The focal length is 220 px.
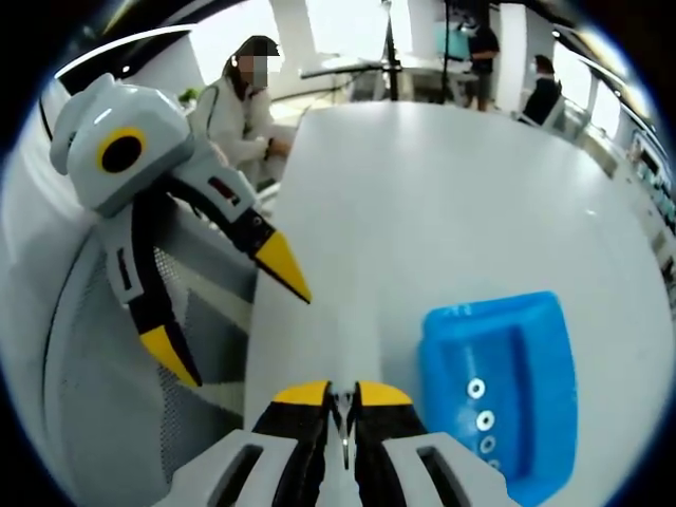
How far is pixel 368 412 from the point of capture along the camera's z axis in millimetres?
71

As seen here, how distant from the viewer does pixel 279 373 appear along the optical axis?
0.172 metres

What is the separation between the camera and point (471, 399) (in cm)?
13.8

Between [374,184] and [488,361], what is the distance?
0.249m

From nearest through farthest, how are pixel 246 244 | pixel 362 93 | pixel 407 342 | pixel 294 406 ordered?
pixel 294 406 → pixel 246 244 → pixel 407 342 → pixel 362 93

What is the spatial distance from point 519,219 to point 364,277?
237 millimetres

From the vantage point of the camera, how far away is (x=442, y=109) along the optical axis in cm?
45.3

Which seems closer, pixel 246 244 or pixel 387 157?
pixel 246 244

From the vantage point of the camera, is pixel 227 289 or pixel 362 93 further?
pixel 362 93

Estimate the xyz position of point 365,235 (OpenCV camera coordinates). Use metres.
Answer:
(0.026, -0.039, 0.239)

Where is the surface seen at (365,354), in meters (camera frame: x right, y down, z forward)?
(0.020, 0.068, 0.175)

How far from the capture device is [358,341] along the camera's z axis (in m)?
0.181

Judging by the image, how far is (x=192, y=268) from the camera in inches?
6.95

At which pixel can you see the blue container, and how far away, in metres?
(442, 370), 0.116 metres

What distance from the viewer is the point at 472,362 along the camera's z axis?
6.08 inches

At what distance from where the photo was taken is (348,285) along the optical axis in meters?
0.210

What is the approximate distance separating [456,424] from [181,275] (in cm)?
26.6

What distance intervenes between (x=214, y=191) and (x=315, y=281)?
0.127 metres
